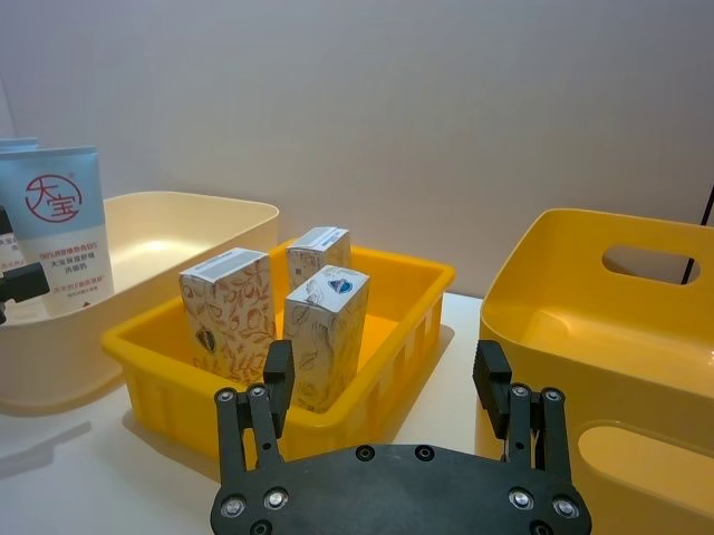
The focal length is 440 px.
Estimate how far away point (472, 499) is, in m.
0.10
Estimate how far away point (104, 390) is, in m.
0.34
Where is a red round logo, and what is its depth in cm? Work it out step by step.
Pixel: (52, 197)
Endpoints: (54, 175), (54, 222)
Size in pixels = 222 - 175 = 47 px
Physical size ≈ 3.7 cm
Distance = focal length * physical size / size in pixels = 440 * 3.7 / 47 = 34.6 cm
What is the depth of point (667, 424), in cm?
18.0
